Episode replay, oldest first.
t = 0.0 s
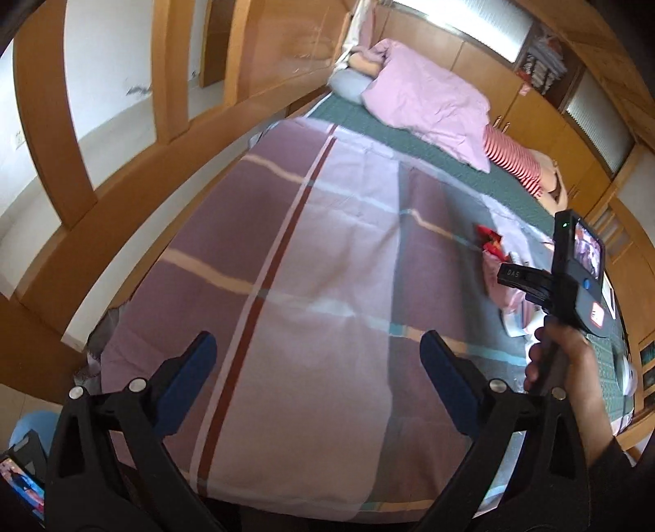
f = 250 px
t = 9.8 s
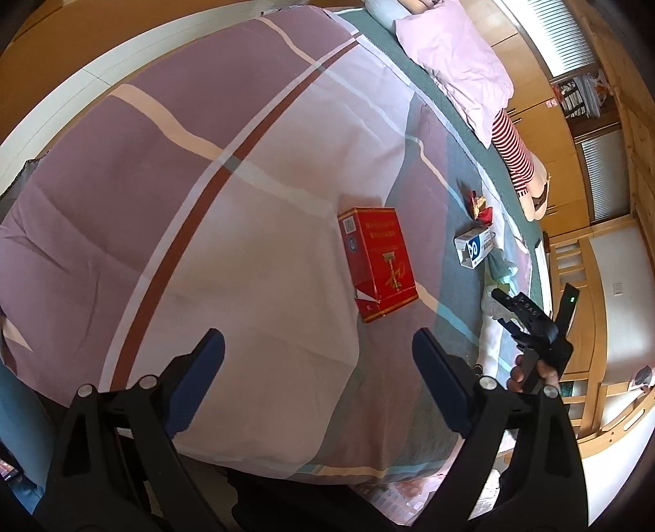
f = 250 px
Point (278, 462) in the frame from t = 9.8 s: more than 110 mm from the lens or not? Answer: yes
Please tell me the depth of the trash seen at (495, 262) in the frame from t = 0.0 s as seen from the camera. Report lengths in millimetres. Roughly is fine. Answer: 346 mm
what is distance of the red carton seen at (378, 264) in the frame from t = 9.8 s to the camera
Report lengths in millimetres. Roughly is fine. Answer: 195 mm
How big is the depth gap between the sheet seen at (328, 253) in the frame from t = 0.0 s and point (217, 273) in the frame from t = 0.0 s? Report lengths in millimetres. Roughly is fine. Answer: 56 mm
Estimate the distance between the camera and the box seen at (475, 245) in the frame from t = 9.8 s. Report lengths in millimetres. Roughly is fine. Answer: 328 mm
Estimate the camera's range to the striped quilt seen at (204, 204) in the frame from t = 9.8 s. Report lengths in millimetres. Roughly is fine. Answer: 149 mm
